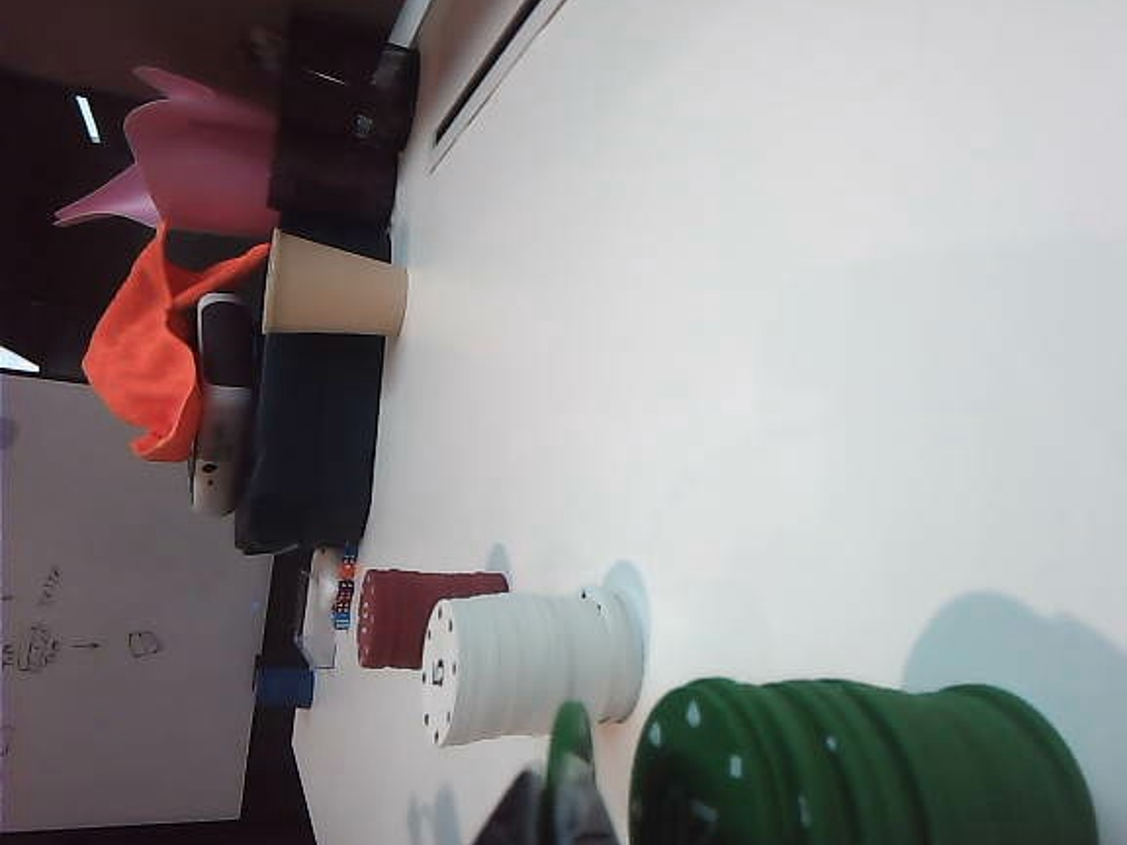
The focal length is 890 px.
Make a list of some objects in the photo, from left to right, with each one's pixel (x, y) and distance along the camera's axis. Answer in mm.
- whiteboard: [132, 621]; 1885 mm
- orange cloth: [139, 358]; 705 mm
- pink plastic object: [204, 155]; 735 mm
- white and black device: [225, 329]; 727 mm
- blue cylindrical object: [274, 687]; 881 mm
- beige paper cup: [312, 286]; 626 mm

